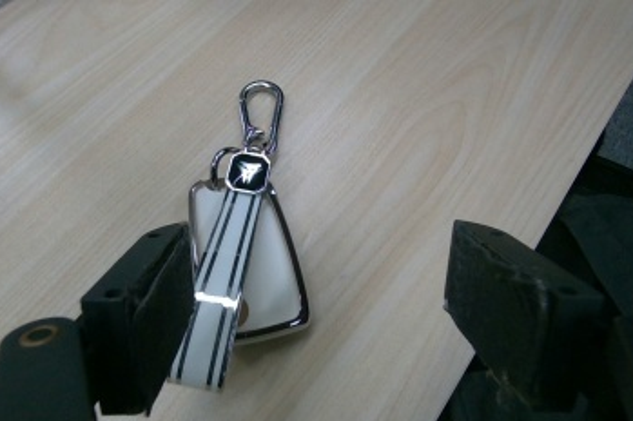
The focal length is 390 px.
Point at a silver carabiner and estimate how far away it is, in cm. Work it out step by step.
Location: (256, 86)
Endpoints: (242, 117), (280, 117)
Span in pixels = 280 - 242 = 38 px
Physical span ≈ 1.8 cm
Depth = focal length × physical span / span in pixels = 390 × 1.8 / 38 = 18.5 cm
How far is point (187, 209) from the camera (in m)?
0.172
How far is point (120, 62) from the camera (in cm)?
20.4
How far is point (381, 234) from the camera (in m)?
0.167
